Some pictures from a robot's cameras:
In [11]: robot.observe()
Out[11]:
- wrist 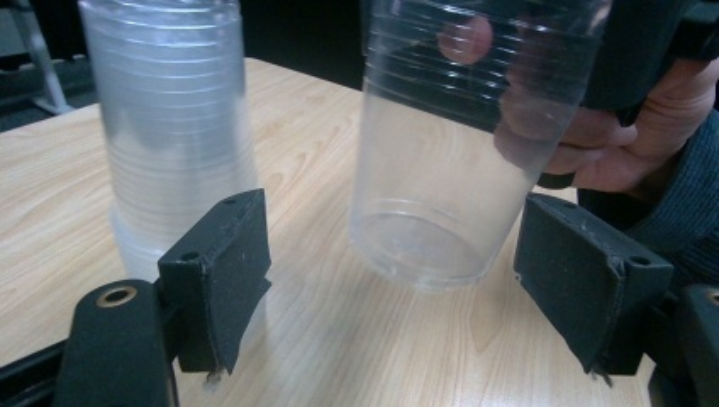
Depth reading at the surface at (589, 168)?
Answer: About 194 millimeters.
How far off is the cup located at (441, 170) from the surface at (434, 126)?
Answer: About 12 millimeters.
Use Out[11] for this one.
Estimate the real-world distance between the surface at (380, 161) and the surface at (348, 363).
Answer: About 162 millimeters.
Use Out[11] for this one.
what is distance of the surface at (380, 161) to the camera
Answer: About 107 millimeters.
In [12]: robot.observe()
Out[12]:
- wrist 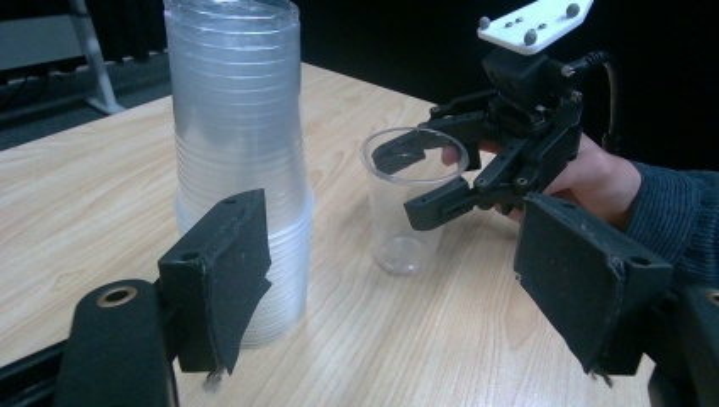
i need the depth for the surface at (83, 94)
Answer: About 1671 millimeters.
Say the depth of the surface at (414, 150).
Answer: About 276 millimeters.
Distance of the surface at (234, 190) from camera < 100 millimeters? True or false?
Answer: False.
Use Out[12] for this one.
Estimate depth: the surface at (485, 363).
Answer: About 236 millimeters.
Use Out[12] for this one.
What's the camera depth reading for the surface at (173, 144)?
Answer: About 393 millimeters.
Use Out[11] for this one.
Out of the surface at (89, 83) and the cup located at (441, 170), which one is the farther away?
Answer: The surface at (89, 83).
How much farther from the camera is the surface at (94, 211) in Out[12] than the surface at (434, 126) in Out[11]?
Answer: 209 millimeters.
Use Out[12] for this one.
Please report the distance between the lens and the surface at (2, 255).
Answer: About 256 millimeters.
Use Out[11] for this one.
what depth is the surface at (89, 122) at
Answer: About 397 millimeters.
